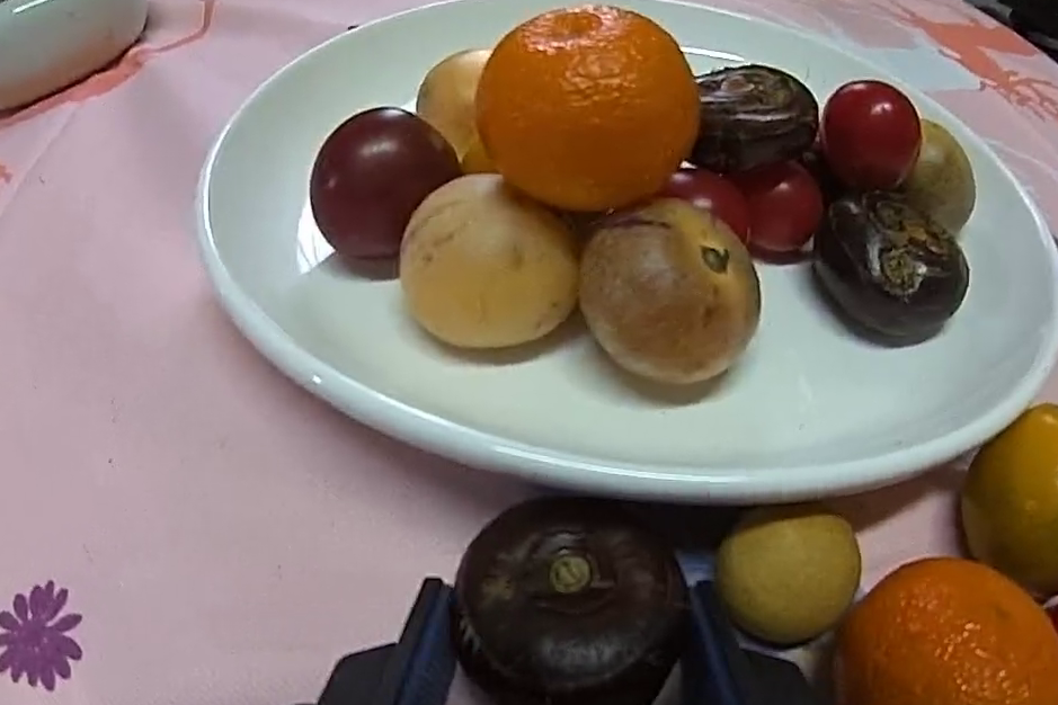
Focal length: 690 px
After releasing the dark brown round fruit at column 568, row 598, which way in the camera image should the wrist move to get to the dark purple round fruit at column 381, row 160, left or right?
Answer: left
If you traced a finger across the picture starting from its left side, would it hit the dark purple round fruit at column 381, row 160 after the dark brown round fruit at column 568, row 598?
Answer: no
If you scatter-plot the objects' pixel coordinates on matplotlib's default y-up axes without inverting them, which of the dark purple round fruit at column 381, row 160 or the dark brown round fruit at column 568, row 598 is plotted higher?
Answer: the dark brown round fruit
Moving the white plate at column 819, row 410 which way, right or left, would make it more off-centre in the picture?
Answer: right
